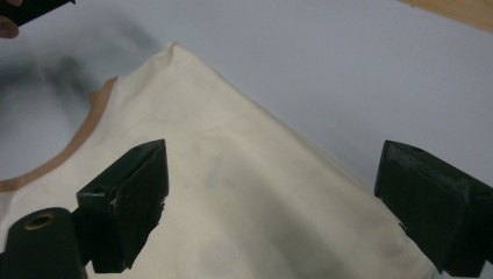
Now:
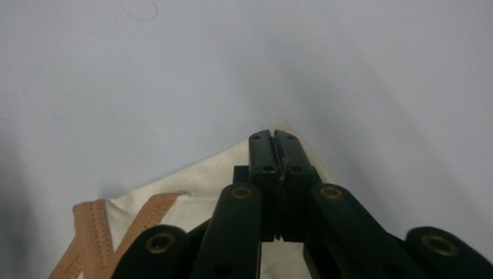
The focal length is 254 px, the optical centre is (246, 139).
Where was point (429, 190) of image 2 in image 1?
[253, 53]
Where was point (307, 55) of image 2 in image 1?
[194, 25]
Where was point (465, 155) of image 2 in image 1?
[271, 36]
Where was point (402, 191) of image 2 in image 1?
[240, 57]
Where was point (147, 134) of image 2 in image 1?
[121, 73]
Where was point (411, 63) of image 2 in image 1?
[244, 12]
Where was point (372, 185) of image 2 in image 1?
[225, 59]
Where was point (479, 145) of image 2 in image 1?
[278, 31]
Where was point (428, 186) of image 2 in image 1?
[252, 52]
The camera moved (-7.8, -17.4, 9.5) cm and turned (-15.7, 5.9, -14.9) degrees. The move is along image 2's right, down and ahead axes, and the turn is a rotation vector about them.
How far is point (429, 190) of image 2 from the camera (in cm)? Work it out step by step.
In image 1: (253, 53)
Lens distortion: small
With the camera's turn undone = (253, 53) rotated by (15.7, -5.9, 14.9) degrees = (261, -32)
Parallax in y = -32 - 190 = -222 px
Pixels from centre = -32 - 139 = -171 px
Depth = (focal length · move down - pixels from centre · move ahead) / parallax = (254 · (-17.4) - (-171) · 9.5) / (-222) = (-4419.6 - (-1624.5)) / (-222) = -2795.1 / (-222) = 12.6 cm
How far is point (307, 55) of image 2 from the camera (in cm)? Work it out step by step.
In image 1: (194, 25)
Lens distortion: small
With the camera's turn undone = (194, 25) rotated by (15.7, -5.9, 14.9) degrees = (202, -93)
Parallax in y = -93 - 55 = -148 px
Pixels from centre = -93 - 139 = -232 px
Depth = (focal length · move down - pixels from centre · move ahead) / parallax = (254 · (-17.4) - (-232) · 9.5) / (-148) = (-4419.6 - (-2204)) / (-148) = -2215.6 / (-148) = 15.0 cm
